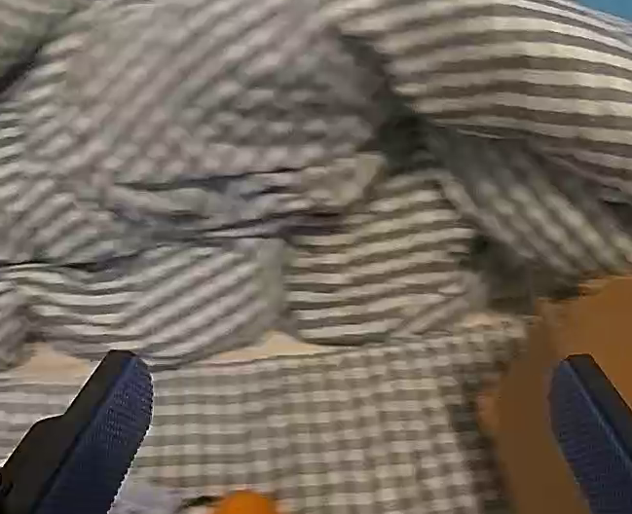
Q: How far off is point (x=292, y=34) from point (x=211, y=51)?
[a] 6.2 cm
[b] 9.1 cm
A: [a]
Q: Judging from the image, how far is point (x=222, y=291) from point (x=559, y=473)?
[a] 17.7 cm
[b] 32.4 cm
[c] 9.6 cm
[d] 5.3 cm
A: [b]
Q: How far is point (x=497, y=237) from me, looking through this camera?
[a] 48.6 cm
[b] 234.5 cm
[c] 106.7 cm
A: [a]
